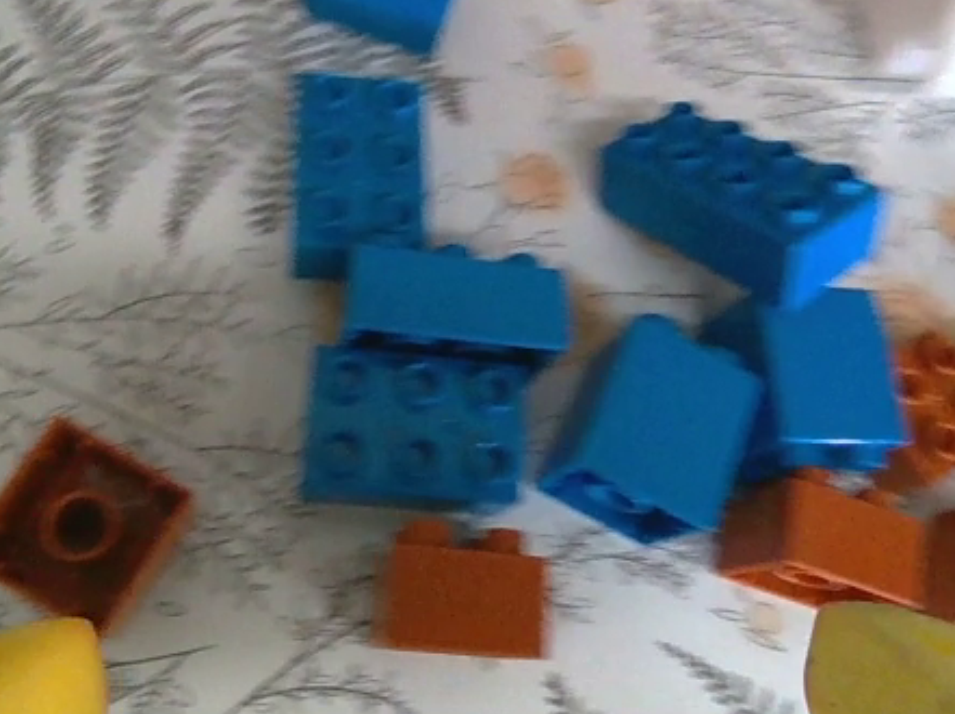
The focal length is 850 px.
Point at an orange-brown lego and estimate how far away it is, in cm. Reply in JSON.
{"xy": [87, 522], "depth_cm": 16.9}
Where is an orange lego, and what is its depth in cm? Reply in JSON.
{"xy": [813, 544], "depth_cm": 17.9}
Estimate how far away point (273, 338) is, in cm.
20.3
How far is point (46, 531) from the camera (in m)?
0.16
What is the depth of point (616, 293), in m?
0.23
